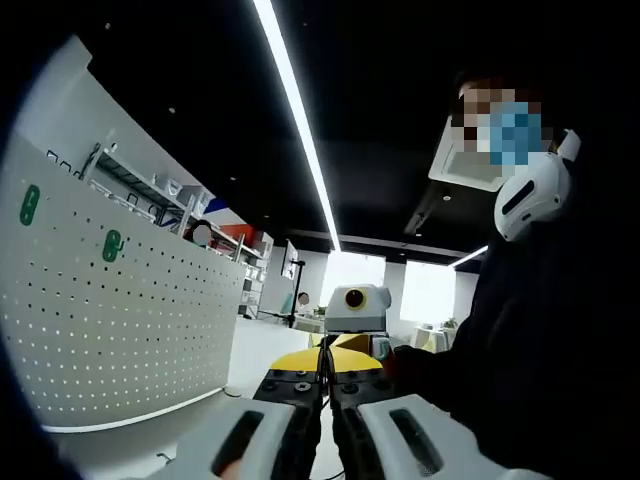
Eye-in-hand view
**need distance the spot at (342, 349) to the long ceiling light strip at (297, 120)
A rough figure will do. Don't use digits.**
two hundred three centimetres

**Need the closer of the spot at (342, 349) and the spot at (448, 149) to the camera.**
the spot at (342, 349)

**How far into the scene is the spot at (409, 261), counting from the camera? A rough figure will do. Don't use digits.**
five hundred ninety centimetres

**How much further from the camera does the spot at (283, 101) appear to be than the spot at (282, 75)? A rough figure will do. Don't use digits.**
fifty-five centimetres

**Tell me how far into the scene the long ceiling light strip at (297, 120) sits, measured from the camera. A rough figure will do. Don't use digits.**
one hundred seventy centimetres

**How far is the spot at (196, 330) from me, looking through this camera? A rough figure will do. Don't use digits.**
thirty-seven centimetres

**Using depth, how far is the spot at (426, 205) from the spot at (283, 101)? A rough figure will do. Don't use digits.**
two hundred seventy-four centimetres

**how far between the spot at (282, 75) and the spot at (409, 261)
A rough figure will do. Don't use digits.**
five hundred seventy-eight centimetres

